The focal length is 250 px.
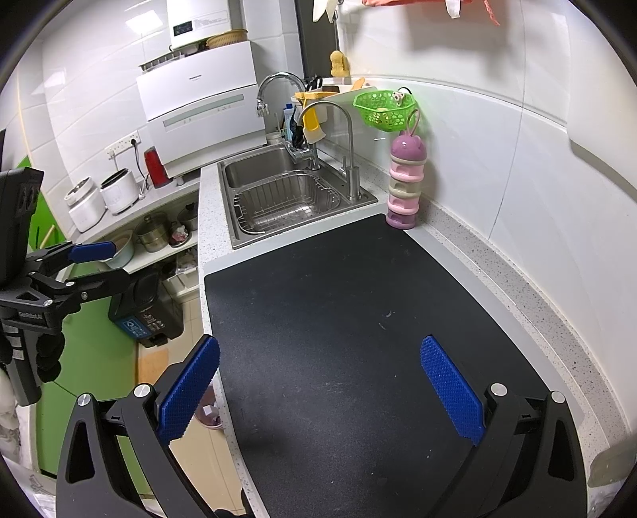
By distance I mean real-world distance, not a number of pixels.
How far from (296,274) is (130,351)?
1468 mm

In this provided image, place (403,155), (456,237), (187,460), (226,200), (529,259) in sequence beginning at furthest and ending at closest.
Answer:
(187,460) > (226,200) > (456,237) > (403,155) > (529,259)

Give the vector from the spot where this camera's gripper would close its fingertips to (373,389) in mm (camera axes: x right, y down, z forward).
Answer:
(71, 127, 175)

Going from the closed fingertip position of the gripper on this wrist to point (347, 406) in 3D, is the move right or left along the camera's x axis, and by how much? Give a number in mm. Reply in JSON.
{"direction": "right", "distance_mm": 34}

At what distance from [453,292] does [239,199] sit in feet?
2.26

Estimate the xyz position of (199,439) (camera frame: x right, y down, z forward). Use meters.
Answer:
(-0.609, 0.843, 0.896)

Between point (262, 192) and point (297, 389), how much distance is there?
27.82 inches

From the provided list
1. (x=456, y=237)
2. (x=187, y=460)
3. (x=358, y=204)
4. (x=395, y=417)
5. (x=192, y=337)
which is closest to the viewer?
(x=395, y=417)

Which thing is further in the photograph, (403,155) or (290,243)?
(290,243)

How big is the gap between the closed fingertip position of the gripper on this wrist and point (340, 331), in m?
0.26

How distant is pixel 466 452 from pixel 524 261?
329mm

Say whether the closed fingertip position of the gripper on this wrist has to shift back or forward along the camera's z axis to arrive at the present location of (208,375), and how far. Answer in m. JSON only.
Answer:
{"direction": "back", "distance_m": 0.038}

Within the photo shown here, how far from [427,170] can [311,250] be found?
32.6 centimetres

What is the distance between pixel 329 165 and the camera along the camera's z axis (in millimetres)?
834

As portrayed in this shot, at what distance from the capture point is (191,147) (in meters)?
0.94

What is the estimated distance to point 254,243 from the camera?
55.4 cm

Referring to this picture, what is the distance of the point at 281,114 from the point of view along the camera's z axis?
1.18 meters

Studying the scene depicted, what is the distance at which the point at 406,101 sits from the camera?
0.43 m

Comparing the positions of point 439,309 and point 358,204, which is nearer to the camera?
point 439,309

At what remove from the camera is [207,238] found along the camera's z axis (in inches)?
23.54

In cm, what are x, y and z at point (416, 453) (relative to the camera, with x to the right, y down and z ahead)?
(12.2, 23.3, 23.0)

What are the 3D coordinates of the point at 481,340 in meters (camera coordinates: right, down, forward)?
(0.263, 0.115, 0.328)

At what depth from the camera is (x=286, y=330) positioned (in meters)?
0.39

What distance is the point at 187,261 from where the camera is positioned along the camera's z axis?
146.4cm

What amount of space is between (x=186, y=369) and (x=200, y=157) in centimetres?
123.6

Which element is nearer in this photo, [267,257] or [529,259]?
[529,259]

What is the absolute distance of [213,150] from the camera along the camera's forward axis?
1019 millimetres
